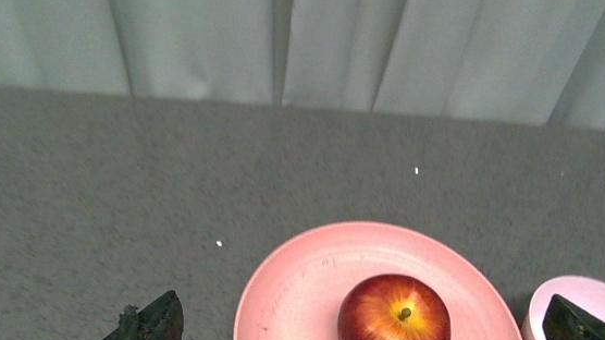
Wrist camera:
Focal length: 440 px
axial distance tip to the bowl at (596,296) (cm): 21.5
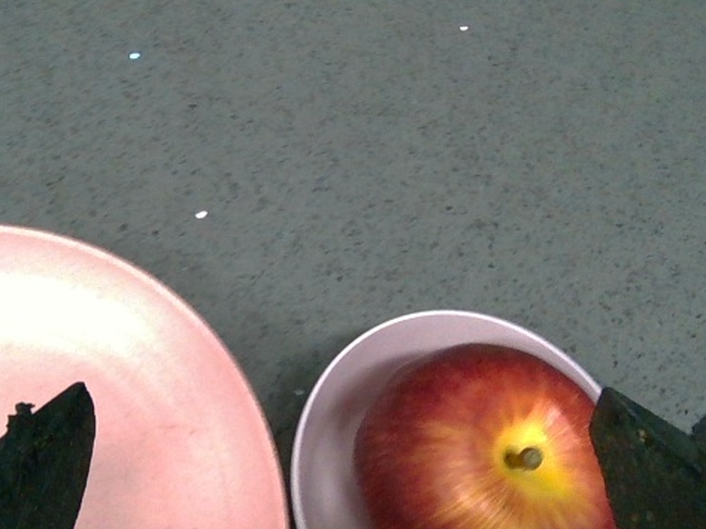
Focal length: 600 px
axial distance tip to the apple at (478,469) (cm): 3.8
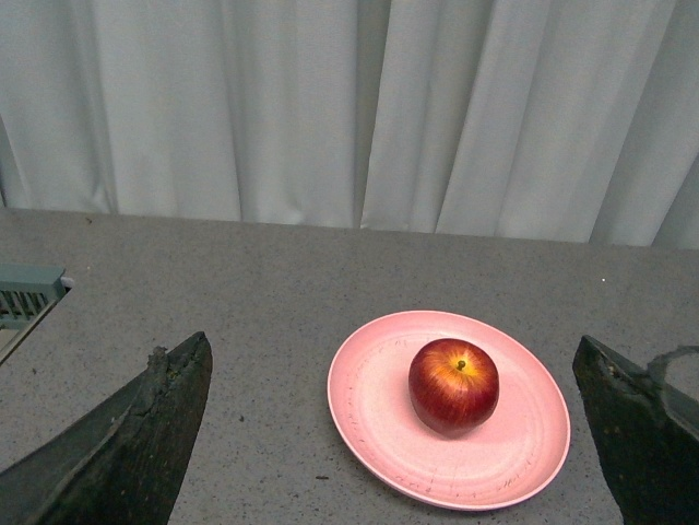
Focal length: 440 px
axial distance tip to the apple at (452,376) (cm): 19.5
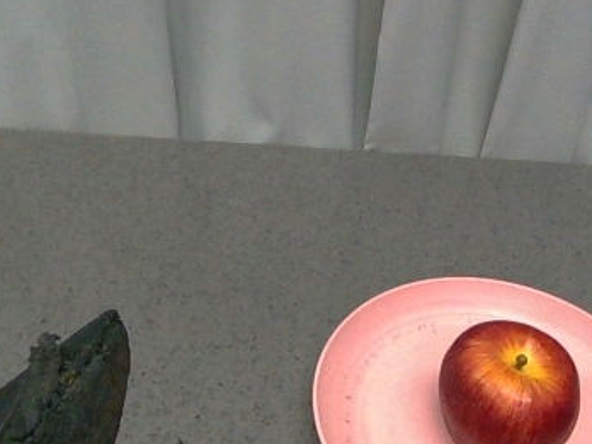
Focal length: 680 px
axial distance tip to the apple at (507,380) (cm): 19.6
